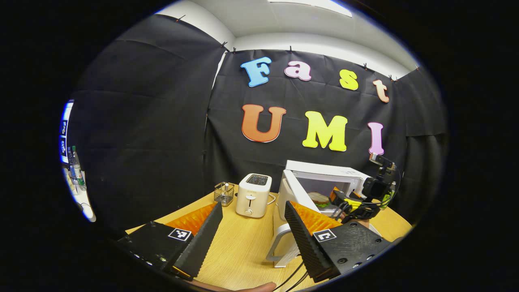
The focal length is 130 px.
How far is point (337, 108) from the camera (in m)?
0.771
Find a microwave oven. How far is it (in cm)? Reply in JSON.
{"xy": [324, 178], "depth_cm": 42.0}
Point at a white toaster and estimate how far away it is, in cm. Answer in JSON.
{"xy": [253, 194], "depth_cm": 43.1}
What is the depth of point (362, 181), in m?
0.363
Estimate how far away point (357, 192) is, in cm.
36.8
